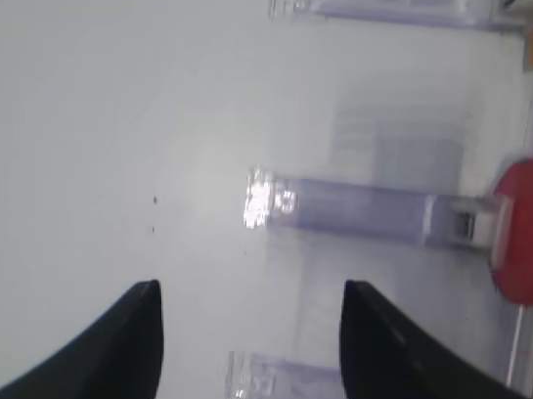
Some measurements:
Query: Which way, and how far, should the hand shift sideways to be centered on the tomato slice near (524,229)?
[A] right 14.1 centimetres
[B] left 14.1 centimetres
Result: A
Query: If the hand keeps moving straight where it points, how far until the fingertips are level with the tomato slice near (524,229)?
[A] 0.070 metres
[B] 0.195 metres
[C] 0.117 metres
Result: C
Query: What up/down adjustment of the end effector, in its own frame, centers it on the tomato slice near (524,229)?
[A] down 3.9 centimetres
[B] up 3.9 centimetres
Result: A
